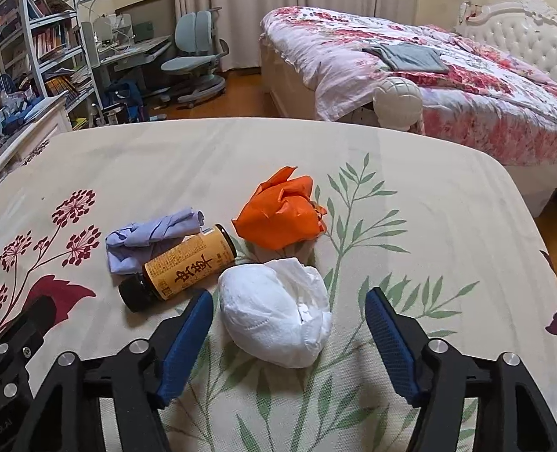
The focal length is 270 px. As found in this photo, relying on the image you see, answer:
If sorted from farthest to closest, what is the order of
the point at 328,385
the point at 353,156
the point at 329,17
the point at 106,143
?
the point at 329,17 → the point at 106,143 → the point at 353,156 → the point at 328,385

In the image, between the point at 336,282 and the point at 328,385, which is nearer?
the point at 328,385

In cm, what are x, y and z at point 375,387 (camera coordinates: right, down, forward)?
(4.5, 7.7, 10.6)

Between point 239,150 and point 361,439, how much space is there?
0.243 m

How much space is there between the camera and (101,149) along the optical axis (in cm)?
28.7

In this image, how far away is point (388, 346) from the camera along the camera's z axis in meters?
0.084

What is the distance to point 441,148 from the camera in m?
0.248

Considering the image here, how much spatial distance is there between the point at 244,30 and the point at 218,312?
2751 mm

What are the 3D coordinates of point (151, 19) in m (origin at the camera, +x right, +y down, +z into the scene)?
(-1.249, -1.976, 1.832)

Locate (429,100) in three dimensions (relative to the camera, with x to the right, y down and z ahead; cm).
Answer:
(30.2, -25.4, 44.3)

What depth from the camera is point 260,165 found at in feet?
0.751

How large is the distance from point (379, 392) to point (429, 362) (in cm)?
5.5

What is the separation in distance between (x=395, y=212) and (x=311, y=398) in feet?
0.455

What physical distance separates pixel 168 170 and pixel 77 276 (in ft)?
0.413

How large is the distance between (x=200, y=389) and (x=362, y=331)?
3.40 inches

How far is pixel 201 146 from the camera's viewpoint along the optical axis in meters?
0.260

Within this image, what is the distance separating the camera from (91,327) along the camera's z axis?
0.130m

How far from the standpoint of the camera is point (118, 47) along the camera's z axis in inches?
62.85

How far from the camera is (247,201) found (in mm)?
199

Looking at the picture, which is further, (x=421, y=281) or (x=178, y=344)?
(x=421, y=281)

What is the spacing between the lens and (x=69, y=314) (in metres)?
0.135

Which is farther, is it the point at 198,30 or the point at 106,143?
the point at 198,30

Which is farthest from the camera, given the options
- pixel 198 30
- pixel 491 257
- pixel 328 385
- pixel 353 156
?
pixel 198 30
